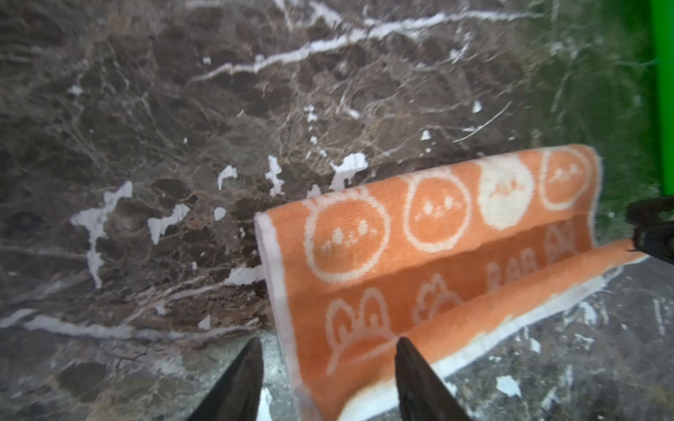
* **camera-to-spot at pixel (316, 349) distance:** 5 in.
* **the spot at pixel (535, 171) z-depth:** 7 in.
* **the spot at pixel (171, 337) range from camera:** 5 in.
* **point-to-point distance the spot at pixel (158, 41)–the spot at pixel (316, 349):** 6 in.
